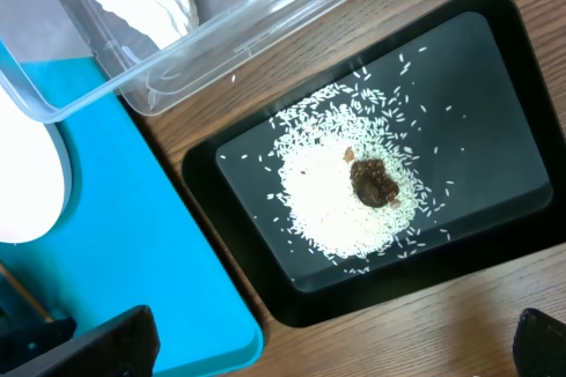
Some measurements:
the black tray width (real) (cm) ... 19.8
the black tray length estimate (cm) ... 28.6
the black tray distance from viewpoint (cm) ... 30.8
